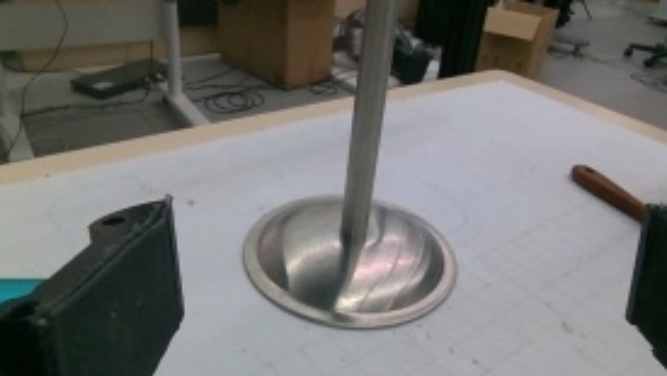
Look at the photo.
For pixel (37, 149) versus pixel (221, 335), the deeper object is pixel (37, 149).
The estimated depth of pixel (158, 23) from the camera is 2.05 m.
Going straight from pixel (221, 335) to pixel (202, 20) covers 2.60 m.
In camera coordinates, pixel (522, 61) has a depth of 2.68 m.
